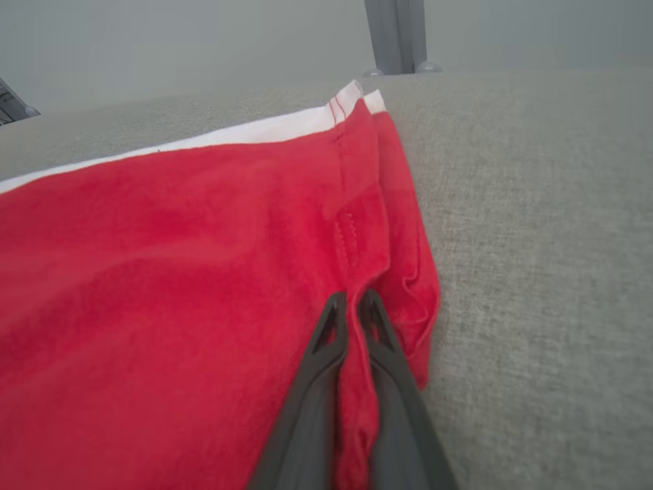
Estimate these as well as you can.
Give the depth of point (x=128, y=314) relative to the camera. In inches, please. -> 4.2
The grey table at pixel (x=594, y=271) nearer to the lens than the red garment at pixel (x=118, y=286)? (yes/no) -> Yes
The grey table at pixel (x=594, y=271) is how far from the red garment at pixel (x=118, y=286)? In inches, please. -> 5.7
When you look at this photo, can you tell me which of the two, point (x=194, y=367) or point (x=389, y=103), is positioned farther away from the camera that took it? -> point (x=389, y=103)
